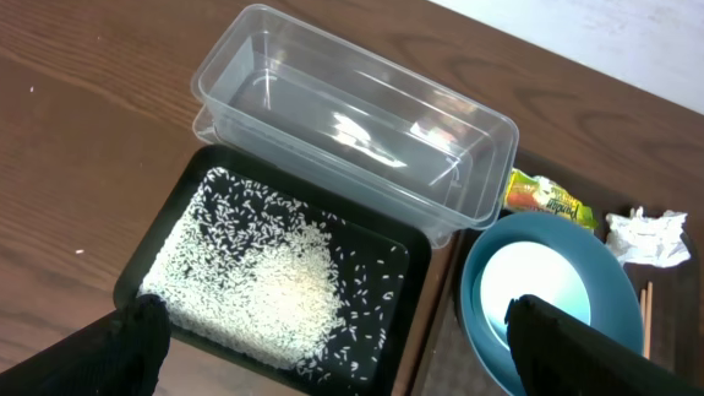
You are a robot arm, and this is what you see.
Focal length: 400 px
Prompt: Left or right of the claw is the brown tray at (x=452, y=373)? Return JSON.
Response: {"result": "right"}

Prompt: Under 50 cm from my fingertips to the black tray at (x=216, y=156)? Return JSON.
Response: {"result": true}

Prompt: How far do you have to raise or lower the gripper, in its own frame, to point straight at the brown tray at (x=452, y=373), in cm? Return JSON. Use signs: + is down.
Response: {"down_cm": 29.3}

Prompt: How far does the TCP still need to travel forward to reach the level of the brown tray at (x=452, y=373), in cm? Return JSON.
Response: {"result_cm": 20.9}

